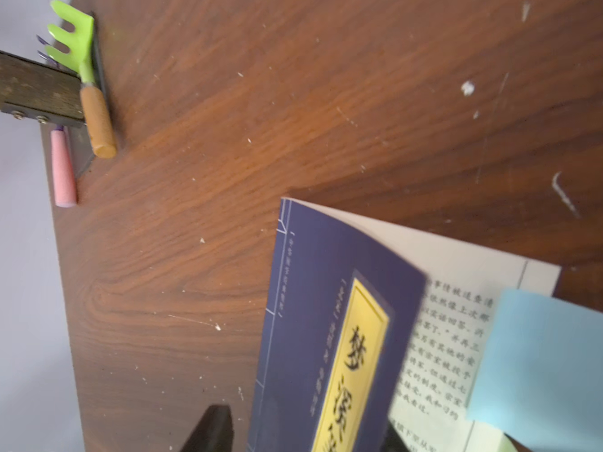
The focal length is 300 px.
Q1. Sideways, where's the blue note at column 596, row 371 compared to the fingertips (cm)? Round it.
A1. 11 to the right

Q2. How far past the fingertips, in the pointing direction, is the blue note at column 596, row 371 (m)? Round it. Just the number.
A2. 0.01

